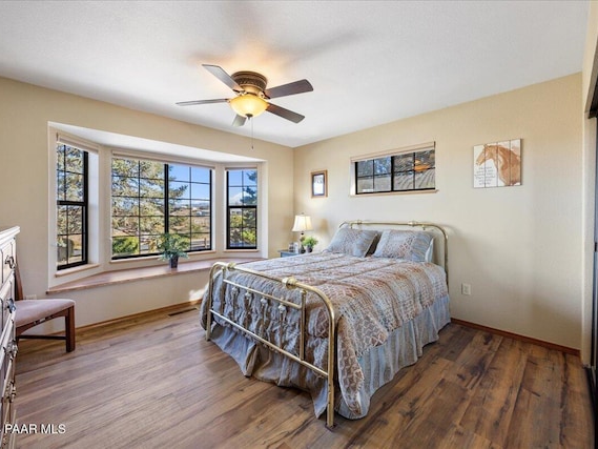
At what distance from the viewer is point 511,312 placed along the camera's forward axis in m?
2.82

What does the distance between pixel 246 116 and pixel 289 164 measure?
2.64 meters

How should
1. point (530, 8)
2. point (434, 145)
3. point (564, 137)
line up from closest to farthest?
point (530, 8) → point (564, 137) → point (434, 145)

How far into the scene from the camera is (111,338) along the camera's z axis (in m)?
2.79

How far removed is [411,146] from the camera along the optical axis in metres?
3.52

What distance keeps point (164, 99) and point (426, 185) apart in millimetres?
3156

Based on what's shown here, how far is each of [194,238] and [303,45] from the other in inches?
135

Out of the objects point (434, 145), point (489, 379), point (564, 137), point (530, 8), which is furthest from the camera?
point (434, 145)

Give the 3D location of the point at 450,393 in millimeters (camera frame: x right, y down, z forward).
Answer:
(1049, 1174, 1946)

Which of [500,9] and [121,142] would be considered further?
[121,142]

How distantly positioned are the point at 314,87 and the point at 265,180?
223 cm

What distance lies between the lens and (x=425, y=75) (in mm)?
2476

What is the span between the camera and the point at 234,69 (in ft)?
7.74

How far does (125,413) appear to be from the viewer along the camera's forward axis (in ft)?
5.74

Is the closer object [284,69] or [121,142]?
[284,69]

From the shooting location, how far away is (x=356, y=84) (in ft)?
8.70

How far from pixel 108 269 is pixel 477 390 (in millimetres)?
4232

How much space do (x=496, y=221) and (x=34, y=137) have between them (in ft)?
15.3

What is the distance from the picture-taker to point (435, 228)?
11.0ft

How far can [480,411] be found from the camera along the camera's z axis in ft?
5.83

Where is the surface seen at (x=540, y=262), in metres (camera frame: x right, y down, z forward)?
(2.28, 0.36, 2.66)

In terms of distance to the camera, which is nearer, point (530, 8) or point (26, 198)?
point (530, 8)

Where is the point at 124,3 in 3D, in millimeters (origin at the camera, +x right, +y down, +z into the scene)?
(-1021, -1291, 1632)
